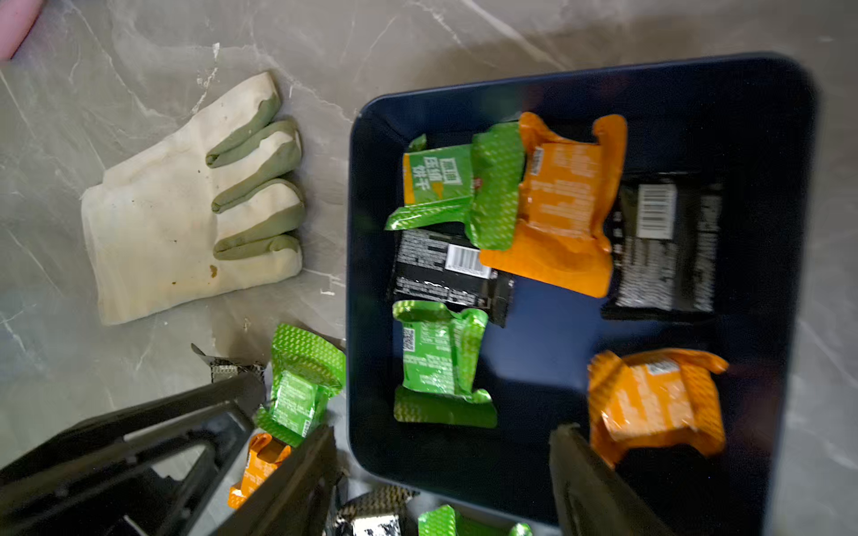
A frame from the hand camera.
Compared with the glove, which side edge of the frame is the orange cookie packet at (654, 393) farther from, right or left? Answer in JSON.
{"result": "left"}
If you slide a sheet of paper up over the printed photo from its bottom edge, which of the green cookie packet at (442, 336) or the glove gets hidden first? Answer in JSON.
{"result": "the green cookie packet"}
Suppose the green cookie packet at (442, 336) is moved to where the orange cookie packet at (654, 393) now sits. Which way does it go in the image, right or left? Answer in JSON.
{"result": "right"}
Switching sharp focus from the orange cookie packet at (654, 393) to the glove, should the focus distance move farther or nearer? Answer in JSON.
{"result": "farther"}
Exchanging the glove with the green cookie packet at (442, 336), does the glove travel toward the image's left or right side? Answer in JSON.
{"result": "right"}
